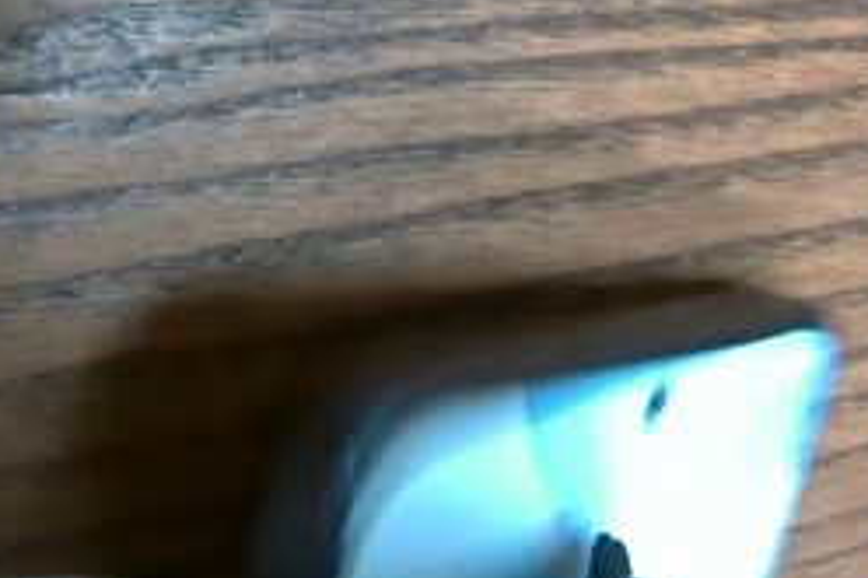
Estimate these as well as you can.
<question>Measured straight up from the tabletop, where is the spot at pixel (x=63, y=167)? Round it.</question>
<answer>0 cm.</answer>
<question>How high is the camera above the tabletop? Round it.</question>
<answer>9 cm.</answer>
